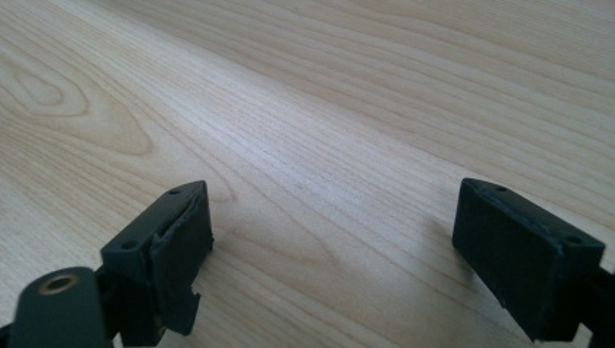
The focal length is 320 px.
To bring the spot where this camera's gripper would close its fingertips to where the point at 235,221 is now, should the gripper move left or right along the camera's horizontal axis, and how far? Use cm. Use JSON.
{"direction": "left", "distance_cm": 3.3}

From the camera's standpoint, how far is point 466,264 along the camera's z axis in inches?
3.91

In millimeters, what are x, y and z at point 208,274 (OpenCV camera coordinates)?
(-31, 32, 99)

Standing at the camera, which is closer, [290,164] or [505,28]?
[290,164]

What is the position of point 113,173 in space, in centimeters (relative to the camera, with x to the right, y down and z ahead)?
(-7.2, 0.0, 11.6)

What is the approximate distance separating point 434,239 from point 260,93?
0.292ft

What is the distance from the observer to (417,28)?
0.15 m

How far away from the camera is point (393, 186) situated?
11.4cm

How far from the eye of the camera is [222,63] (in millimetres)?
143

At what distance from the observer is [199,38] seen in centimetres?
15.1

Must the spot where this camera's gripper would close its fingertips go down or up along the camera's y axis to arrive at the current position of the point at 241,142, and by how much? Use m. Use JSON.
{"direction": "up", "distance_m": 0.019}

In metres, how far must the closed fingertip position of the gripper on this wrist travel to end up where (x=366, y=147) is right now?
0.02

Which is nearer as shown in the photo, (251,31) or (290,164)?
(290,164)

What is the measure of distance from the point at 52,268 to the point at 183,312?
0.06m

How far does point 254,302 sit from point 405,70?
0.11 meters

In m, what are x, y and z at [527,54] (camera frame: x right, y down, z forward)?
(0.103, -0.056, 0.147)

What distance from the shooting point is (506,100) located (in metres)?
0.13

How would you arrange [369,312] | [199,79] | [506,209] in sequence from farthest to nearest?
[199,79] → [369,312] → [506,209]

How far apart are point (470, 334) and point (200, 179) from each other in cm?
10.0

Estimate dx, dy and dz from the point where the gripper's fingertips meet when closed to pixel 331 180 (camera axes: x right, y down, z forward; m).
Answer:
(0.000, -0.004, 0.002)

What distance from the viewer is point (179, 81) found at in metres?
0.14

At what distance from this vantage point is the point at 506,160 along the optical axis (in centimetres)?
11.9

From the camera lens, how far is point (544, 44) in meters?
0.15

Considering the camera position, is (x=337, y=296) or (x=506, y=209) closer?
(x=506, y=209)

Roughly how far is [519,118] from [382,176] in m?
0.07

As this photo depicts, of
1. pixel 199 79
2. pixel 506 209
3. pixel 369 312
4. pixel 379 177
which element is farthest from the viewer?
pixel 199 79

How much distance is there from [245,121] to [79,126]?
0.07m
